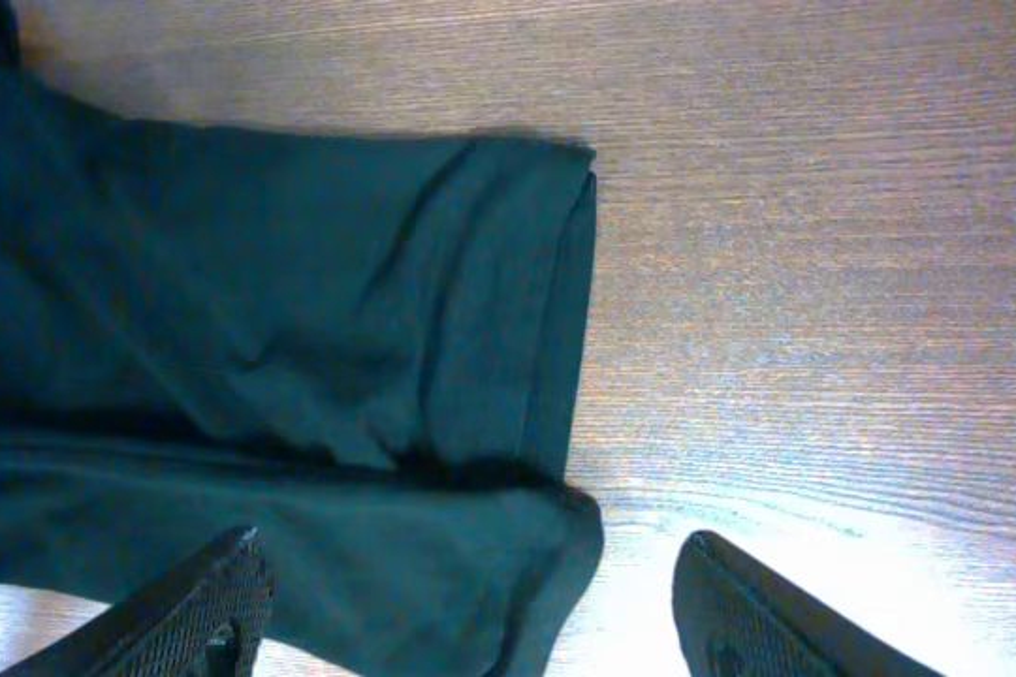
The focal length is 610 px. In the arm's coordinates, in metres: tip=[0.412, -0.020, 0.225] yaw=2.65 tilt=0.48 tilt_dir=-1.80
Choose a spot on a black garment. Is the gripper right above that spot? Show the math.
Black garment: at (226, 328)
Where the gripper would land: (530, 419)
Error right in the image ~ -0.173 m
Error up in the image ~ 0.048 m
Image right, in the arm's axes = (cos(yaw), sin(yaw)) = (cos(2.65), sin(2.65)) = (-0.882, 0.472)
Image up, in the arm's axes = (-sin(yaw), cos(yaw)) = (-0.472, -0.882)
Move = error right * image right + error up * image up = -0.173 * (-0.882, 0.472) + 0.048 * (-0.472, -0.882) = (0.130, -0.124) m
New position = tip + move = (0.412, -0.020) + (0.130, -0.124) = (0.542, -0.144) m
Distance to move = sqrt(0.130**2 + (-0.124)**2) = 0.180 m
Lined up (within 0.02 m)? 0.180 >= 0.02, so no
